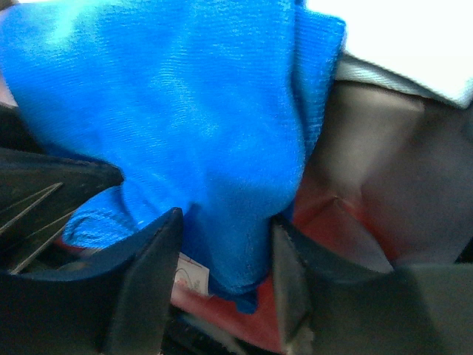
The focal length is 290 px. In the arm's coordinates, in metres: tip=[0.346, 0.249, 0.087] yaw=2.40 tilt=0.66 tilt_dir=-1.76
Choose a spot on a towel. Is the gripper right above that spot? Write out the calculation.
Towel: pixel (170, 111)
Spot straight below the gripper: (224, 214)
Error right in the image ≈ -0.019 m
Error up in the image ≈ 0.052 m
Image right, in the arm's axes = (cos(yaw), sin(yaw)) = (cos(2.40), sin(2.40)) = (-0.737, 0.675)
Image up, in the arm's axes = (-sin(yaw), cos(yaw)) = (-0.675, -0.737)
Move = error right × image right + error up × image up = -0.019 × (-0.737, 0.675) + 0.052 × (-0.675, -0.737) = (-0.021, -0.051) m
New position = tip + move = (0.346, 0.249) + (-0.021, -0.051) = (0.325, 0.198) m
Distance to move = √((-0.021)² + (-0.051)²) = 0.055 m
Lined up (within 0.02 m)? 0.055 ≥ 0.02, so no
